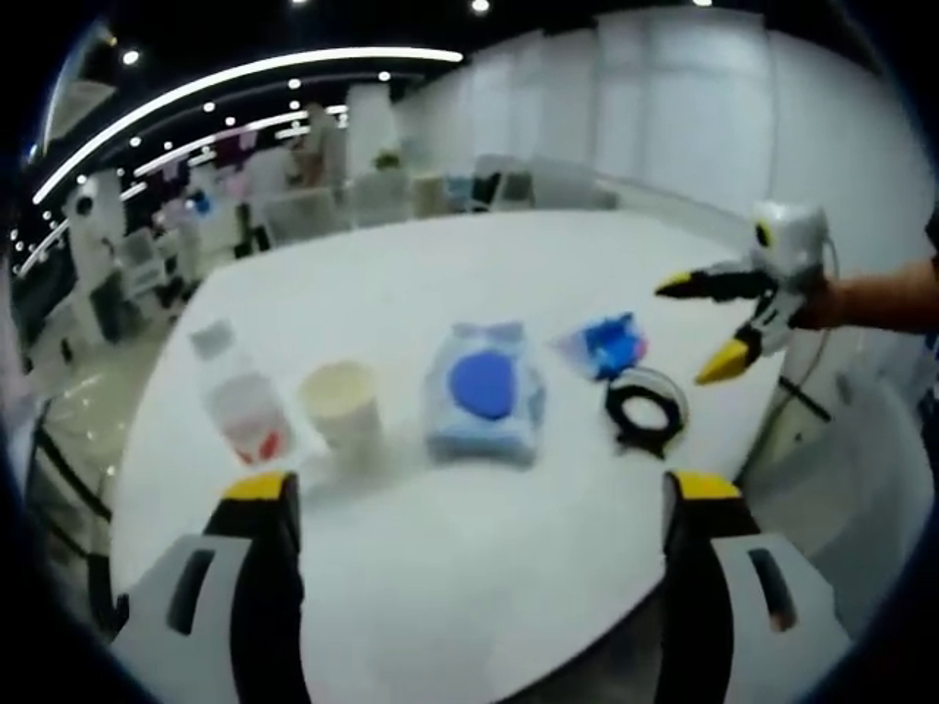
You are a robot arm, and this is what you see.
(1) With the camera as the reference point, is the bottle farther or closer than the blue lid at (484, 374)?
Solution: closer
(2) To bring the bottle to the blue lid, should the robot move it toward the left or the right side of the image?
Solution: right
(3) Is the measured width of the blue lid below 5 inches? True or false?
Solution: true
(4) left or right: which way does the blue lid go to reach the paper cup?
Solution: left
